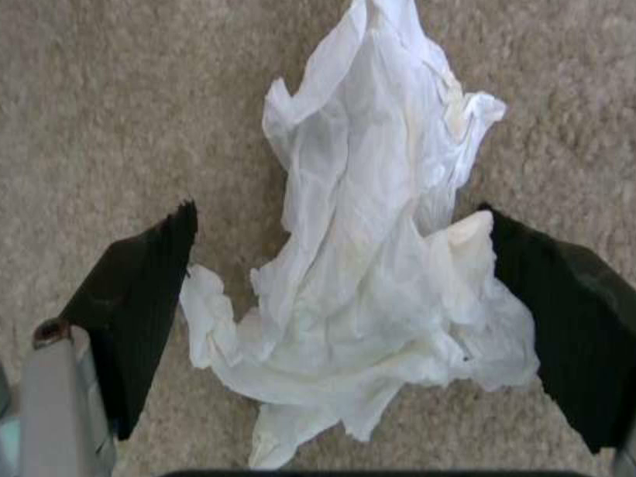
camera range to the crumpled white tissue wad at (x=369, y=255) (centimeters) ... 11
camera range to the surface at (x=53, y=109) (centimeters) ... 13
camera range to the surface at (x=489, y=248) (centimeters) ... 11
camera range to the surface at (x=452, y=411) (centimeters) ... 13
